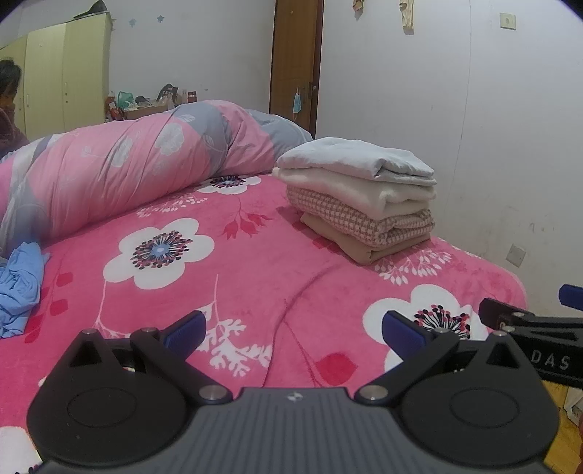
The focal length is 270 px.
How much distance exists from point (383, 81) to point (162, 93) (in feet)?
5.93

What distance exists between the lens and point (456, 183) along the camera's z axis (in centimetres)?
112.3

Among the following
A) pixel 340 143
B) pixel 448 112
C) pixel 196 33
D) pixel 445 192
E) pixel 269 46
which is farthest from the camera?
pixel 269 46

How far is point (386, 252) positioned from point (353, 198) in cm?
14.8

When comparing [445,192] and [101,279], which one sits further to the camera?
[445,192]

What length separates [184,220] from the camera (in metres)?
0.63

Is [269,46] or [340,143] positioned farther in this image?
[269,46]

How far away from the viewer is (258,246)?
0.55 m

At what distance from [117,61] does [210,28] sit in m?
0.90

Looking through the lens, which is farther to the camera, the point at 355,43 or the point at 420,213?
the point at 355,43

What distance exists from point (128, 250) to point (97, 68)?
189.9cm

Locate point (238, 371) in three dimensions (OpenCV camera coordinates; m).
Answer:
(-0.065, 0.141, 0.293)

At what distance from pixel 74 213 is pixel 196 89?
2097 millimetres

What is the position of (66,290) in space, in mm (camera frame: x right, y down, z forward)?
(-434, 75, 383)

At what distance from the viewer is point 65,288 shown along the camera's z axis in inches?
15.22

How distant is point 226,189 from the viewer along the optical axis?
32.53 inches

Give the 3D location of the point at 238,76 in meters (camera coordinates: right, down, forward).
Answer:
(-0.531, -1.665, 2.185)

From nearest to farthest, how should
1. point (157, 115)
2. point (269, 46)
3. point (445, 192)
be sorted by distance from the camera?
1. point (157, 115)
2. point (445, 192)
3. point (269, 46)

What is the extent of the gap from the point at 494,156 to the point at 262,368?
4.042 feet

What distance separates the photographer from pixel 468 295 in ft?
1.36

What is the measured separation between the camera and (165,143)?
2.180 ft

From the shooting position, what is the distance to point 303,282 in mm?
453

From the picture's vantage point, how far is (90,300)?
37.4cm
